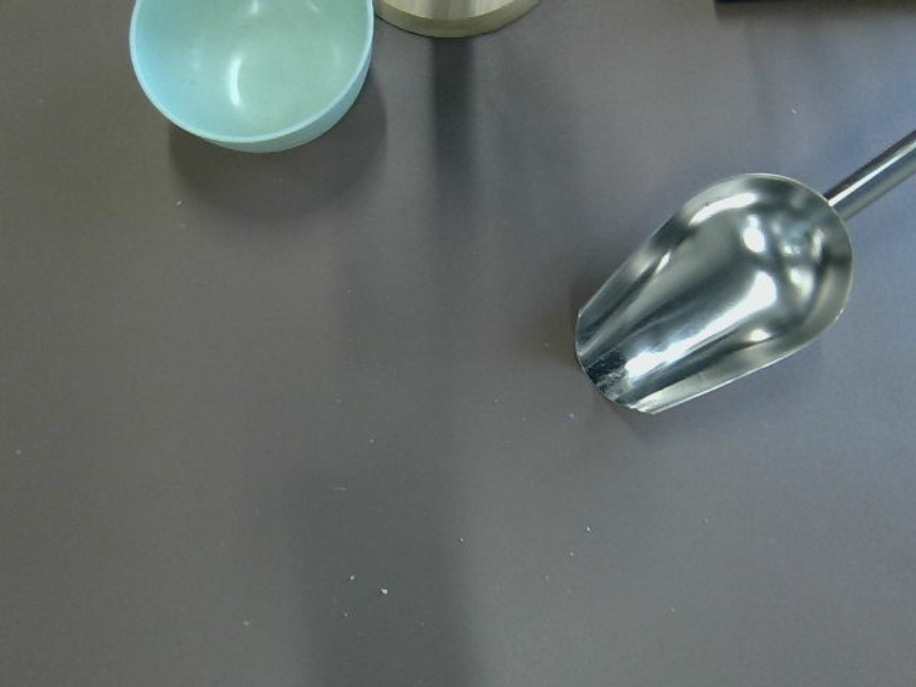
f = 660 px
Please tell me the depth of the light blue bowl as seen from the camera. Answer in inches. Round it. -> around 16 in
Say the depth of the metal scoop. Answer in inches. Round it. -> around 14 in
